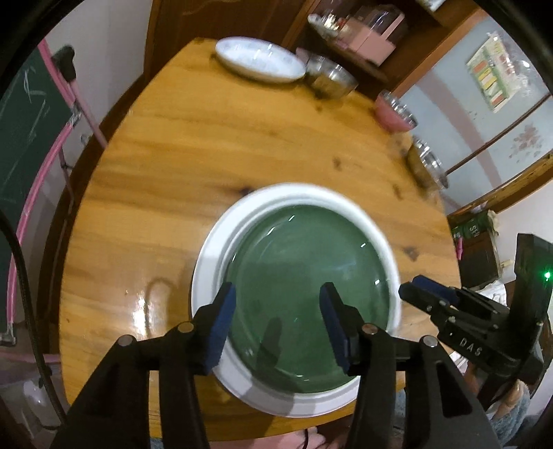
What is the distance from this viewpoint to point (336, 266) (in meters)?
0.21

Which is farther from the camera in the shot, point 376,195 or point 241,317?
point 376,195

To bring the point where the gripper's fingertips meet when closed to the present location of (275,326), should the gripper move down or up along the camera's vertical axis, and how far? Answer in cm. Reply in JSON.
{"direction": "down", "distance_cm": 4.2}

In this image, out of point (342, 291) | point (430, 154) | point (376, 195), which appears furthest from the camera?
point (430, 154)

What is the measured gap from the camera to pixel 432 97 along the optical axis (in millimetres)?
584

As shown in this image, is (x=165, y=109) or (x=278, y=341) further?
(x=165, y=109)

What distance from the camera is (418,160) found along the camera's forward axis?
351 millimetres

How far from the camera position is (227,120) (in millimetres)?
236

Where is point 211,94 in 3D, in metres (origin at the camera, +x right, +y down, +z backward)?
(-0.090, -0.197, -0.245)

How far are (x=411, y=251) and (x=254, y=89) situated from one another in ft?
1.18

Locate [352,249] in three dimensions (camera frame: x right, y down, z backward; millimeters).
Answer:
(82, 17, -217)

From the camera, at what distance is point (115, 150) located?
167 mm

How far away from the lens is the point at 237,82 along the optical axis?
27.6 centimetres

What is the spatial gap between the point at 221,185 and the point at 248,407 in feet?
0.69

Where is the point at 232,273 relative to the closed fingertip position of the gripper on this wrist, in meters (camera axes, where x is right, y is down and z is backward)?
(-0.033, -0.004, -0.031)

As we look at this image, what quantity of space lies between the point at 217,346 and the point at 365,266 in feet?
0.61

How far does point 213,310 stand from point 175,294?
81 millimetres

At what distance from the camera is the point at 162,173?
0.18 meters

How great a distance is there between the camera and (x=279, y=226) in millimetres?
193

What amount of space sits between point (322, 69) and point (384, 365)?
0.48m

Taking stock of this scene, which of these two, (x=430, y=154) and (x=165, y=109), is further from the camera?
(x=430, y=154)

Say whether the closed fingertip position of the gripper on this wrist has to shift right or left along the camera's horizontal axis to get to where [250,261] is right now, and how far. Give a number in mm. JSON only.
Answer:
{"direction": "left", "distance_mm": 21}

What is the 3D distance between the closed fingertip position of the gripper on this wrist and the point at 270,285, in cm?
4.6

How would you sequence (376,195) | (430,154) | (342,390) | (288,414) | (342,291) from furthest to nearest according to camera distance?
(430,154), (376,195), (342,291), (342,390), (288,414)

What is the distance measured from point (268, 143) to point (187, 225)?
14.2cm

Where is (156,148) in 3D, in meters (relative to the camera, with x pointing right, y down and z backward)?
(-0.126, -0.090, -0.186)

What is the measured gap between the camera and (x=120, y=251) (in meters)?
0.14
